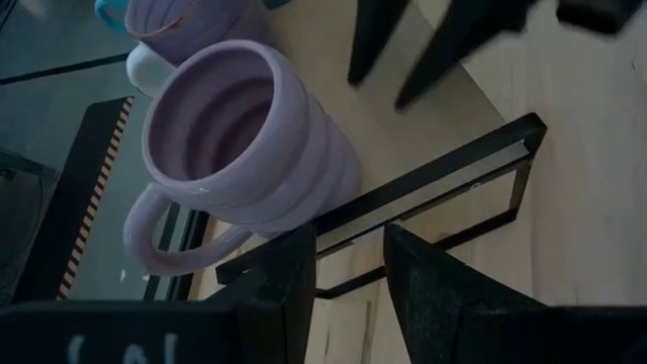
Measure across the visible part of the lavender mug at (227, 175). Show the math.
Real size ≈ 9.1 cm
Edge pixels: (175, 69), (256, 233)
Apparent size = √((256 − 175)² + (233 − 69)²) = 183 px
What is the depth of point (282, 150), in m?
0.142
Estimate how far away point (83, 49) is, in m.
2.514
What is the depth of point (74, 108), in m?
2.237
